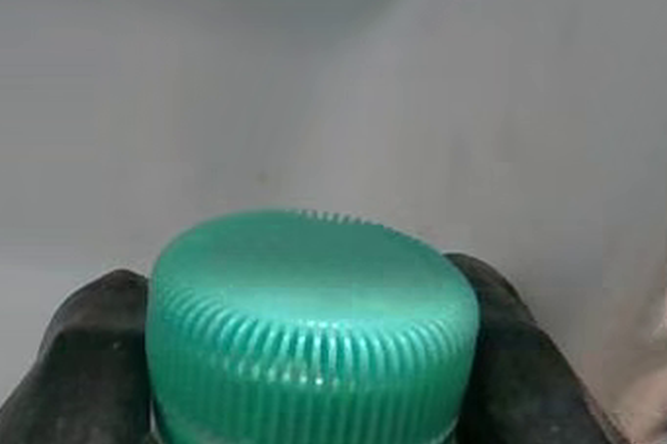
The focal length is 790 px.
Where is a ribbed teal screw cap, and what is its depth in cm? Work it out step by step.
Location: (311, 335)
Endpoints: (148, 338), (462, 390)
Size in pixels = √((462 - 148)² + (390 - 338)²) = 318 px
Actual size ≈ 2.8 cm
Depth = focal length × actual size / size in pixels = 790 × 2.8 / 318 = 7.0 cm
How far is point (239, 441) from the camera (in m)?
0.07
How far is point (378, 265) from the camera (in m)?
0.07
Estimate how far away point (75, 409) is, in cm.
6.3
